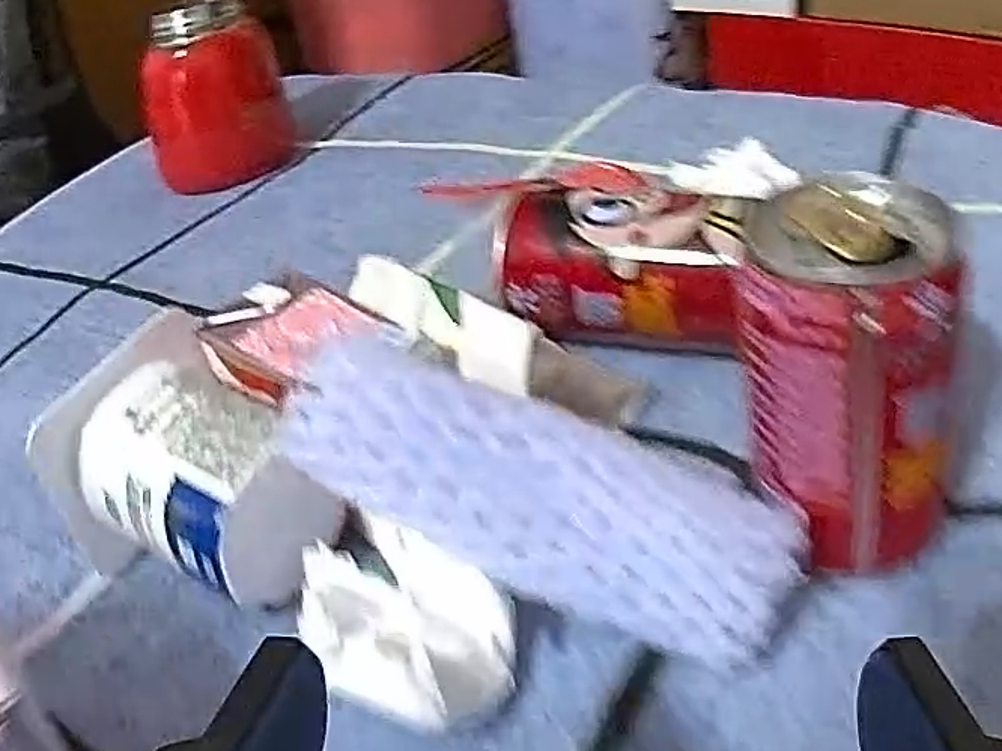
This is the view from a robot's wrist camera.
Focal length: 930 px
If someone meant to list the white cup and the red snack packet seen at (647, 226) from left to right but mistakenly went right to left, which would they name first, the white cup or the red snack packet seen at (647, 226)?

the red snack packet

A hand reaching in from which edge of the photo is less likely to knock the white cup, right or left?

right

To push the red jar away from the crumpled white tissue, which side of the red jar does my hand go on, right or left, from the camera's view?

right

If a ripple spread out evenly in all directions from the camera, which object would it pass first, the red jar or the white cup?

the white cup

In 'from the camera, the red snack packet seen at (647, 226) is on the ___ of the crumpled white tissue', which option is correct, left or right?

right

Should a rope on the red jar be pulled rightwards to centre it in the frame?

yes

